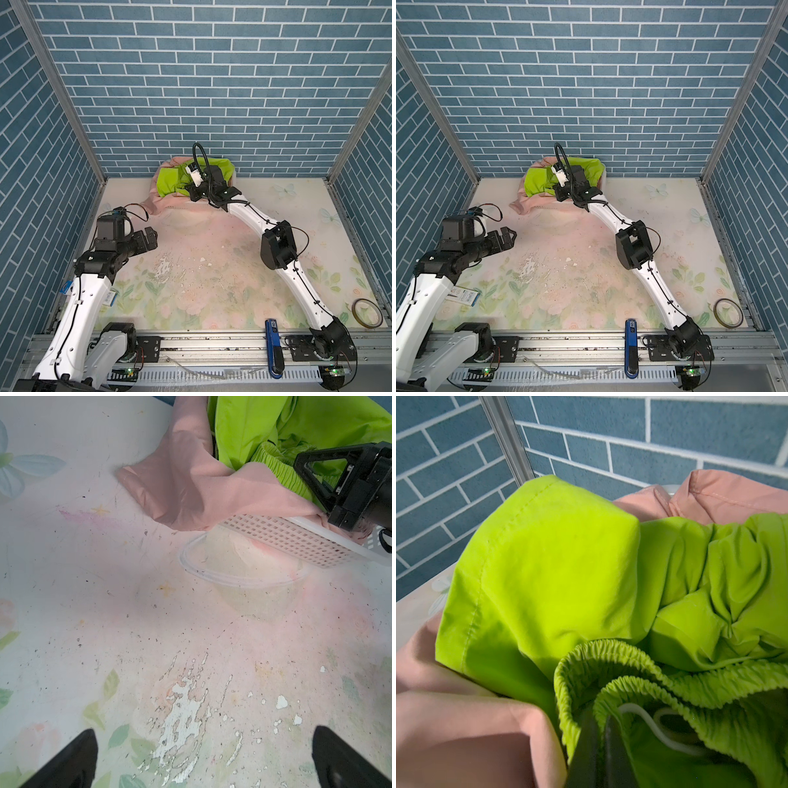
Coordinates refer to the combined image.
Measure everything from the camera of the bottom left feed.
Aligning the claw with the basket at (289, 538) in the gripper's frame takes 6 inches to the right and 1 inch up.
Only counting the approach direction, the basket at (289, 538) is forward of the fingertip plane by 12 inches.
